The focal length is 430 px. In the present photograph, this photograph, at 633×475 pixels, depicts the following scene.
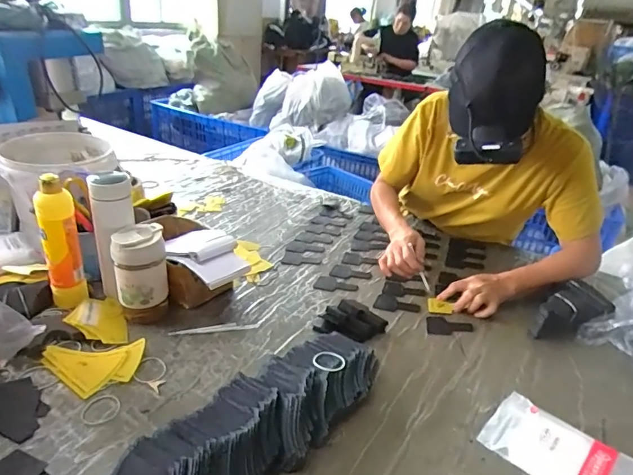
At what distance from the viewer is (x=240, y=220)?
109.6 cm

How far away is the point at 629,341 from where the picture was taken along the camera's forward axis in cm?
73.7

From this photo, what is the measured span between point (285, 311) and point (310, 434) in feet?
0.935

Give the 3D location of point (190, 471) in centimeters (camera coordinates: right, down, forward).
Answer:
(-13.4, 25.0, 46.0)

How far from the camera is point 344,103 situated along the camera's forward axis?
8.319 ft

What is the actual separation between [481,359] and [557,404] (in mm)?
123

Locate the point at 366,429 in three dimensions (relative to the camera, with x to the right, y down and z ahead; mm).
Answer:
(68, 262, 590)

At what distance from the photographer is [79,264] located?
2.369 feet

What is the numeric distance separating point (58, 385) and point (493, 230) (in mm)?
926

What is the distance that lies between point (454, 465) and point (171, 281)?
52.1cm

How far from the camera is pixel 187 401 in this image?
1.978 ft

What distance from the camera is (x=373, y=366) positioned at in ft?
2.212

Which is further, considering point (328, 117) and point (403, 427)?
point (328, 117)

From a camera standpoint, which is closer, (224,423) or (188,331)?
(224,423)

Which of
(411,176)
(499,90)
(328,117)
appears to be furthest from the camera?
(328,117)

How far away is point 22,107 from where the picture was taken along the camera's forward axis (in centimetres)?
100.4

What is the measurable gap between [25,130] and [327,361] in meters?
0.808

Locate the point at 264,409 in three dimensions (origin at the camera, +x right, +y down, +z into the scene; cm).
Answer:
(-6.3, 20.9, 52.5)

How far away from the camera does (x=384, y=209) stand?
3.200ft

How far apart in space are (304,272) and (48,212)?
475 millimetres

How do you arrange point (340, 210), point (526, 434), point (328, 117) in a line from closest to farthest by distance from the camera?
1. point (526, 434)
2. point (340, 210)
3. point (328, 117)

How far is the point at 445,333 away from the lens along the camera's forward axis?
779mm

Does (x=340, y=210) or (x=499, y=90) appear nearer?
(x=499, y=90)
